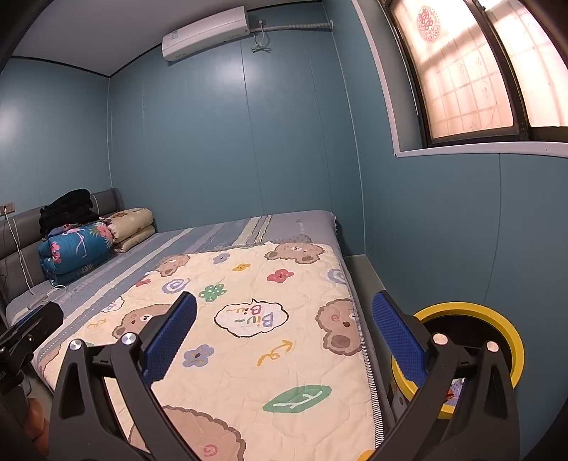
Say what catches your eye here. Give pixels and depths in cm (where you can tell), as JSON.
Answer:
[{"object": "blanket", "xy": [248, 336], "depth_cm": 44.4}, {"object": "trash bin", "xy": [497, 319]}]

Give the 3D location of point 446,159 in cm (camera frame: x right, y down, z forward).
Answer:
(49.4, -21.8, 50.9)

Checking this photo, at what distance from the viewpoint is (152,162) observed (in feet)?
6.163

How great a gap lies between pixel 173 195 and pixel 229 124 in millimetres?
883

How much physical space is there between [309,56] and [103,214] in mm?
2584

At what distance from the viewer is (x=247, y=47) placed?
1487 mm

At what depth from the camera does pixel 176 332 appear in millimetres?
86

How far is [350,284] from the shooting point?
693 millimetres

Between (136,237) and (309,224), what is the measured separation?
60.96 inches

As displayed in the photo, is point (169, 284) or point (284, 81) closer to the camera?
point (169, 284)

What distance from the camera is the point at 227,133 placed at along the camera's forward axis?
5.725 feet

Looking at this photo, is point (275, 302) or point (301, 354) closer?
point (301, 354)

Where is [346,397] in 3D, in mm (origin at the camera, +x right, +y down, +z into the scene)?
(91, 250, 246)

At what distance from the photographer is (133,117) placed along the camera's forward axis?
5.754 ft

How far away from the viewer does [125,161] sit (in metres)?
1.901

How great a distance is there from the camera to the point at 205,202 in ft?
6.367

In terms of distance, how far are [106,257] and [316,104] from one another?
7.021ft

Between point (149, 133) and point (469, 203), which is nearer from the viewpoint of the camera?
point (469, 203)
